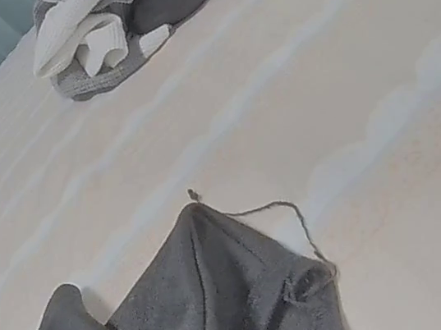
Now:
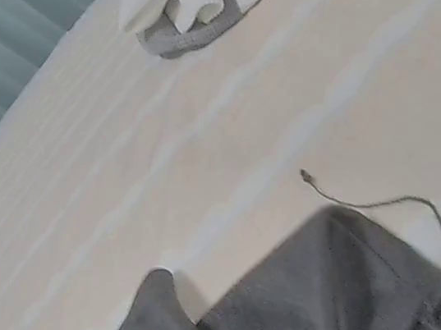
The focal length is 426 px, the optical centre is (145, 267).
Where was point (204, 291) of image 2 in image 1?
[109, 300]
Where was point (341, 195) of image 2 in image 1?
[221, 207]
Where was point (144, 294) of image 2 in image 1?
[54, 305]
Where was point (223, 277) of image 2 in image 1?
[125, 285]
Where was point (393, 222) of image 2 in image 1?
[264, 224]
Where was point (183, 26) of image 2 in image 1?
[92, 70]
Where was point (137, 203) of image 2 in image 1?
[49, 232]
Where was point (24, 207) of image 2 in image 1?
out of view
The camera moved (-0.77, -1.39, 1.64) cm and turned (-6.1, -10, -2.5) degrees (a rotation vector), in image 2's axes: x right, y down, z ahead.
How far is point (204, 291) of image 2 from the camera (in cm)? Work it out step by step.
In image 1: (109, 300)
Lens distortion: small
Without the rotation = (109, 300) rotated by (6.1, 10, 2.5) degrees = (183, 255)
Parallax in y = 255 - 291 = -36 px
Pixels from centre = 255 - 267 = -12 px
Depth = (focal length * move down - pixels from centre * move ahead) / parallax = (426 * (-1.39) - (-12) * 1.64) / (-36) = (-592.14 - (-19.68)) / (-36) = -572.46 / (-36) = 15.9 cm
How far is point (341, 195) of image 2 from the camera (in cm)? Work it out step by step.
In image 1: (221, 207)
Lens distortion: too large to triangulate
Depth by eye ~ 13.5 cm
